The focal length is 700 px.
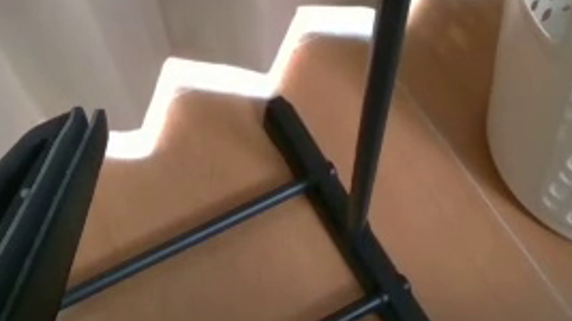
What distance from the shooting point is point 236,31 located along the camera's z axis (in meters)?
0.848

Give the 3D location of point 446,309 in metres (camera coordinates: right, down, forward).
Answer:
(0.183, 0.168, 0.794)

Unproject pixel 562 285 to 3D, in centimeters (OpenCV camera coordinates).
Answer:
(32.0, 14.4, 80.3)

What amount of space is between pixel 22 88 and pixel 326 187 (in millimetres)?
367

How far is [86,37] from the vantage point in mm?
706

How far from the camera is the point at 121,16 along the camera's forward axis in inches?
29.06

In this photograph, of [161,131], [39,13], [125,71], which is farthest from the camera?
[161,131]

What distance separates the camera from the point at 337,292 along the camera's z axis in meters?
0.806

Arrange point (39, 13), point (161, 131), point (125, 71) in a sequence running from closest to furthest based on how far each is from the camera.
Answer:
point (39, 13)
point (125, 71)
point (161, 131)

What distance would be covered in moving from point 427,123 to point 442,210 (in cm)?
13.3

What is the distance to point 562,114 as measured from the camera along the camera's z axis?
644 mm

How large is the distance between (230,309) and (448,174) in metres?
0.320

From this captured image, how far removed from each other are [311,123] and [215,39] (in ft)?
0.555

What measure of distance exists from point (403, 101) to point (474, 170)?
0.447 feet

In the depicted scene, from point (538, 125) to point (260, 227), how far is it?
1.131 ft

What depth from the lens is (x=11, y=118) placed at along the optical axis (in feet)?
2.669

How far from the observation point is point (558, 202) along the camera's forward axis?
763mm

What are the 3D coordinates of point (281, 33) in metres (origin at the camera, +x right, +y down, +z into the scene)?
(-0.005, -0.170, 0.938)

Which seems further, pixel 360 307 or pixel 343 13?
pixel 343 13

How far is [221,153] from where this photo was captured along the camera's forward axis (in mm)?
912

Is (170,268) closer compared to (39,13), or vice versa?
(39,13)

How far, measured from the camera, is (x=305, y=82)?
3.189 feet
